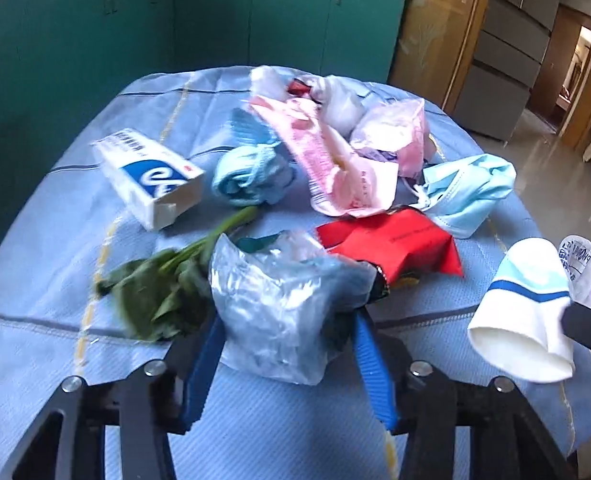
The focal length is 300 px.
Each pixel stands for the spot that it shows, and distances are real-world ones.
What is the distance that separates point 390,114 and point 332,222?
0.347 feet

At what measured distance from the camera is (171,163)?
18.8 cm

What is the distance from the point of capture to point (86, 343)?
0.408ft

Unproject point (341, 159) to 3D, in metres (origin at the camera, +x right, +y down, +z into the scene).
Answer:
(0.035, -0.061, 0.216)

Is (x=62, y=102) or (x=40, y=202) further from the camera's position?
(x=62, y=102)

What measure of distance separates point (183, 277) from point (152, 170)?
0.293ft

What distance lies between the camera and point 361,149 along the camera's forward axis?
0.225 metres

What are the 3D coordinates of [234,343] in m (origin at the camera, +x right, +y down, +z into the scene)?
(-0.024, 0.041, 0.109)

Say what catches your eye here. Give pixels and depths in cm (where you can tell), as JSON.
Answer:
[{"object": "red wrapper", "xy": [394, 242], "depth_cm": 16.0}, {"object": "leafy green vegetable scrap", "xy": [155, 285], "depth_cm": 12.8}, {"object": "bench", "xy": [59, 266], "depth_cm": 15.1}, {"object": "crumpled clear plastic bag", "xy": [284, 309]}, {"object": "light blue face mask", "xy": [465, 190], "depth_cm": 18.0}]

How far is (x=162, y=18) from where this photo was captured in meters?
1.015

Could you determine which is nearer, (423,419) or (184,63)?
(423,419)

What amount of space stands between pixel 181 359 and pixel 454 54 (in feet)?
4.540

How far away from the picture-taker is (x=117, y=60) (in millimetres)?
745

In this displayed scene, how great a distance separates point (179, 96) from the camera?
0.329 m

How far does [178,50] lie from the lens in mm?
1311

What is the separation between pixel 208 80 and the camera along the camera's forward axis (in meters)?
0.359

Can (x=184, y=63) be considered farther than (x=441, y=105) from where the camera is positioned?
Yes

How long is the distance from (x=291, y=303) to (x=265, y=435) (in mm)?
70
